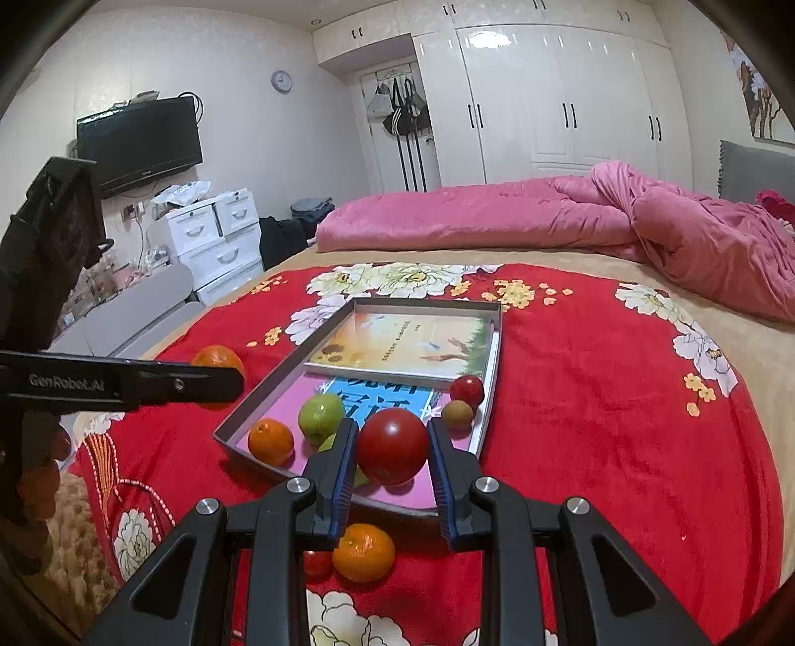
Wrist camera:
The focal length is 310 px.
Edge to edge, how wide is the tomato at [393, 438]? About 2.6cm.
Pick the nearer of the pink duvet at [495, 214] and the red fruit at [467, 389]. The red fruit.
